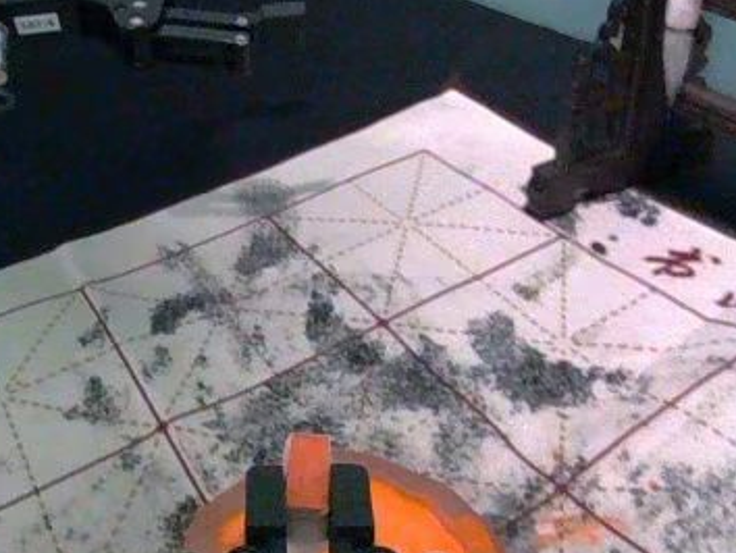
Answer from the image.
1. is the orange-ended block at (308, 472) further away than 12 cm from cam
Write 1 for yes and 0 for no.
1
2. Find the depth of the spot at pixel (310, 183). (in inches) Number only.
16.7
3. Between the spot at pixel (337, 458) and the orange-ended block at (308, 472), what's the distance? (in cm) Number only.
11.6
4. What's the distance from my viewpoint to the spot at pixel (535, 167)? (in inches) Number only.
15.1
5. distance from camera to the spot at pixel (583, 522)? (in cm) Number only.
26.2
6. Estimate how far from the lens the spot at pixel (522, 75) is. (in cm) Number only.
50.5
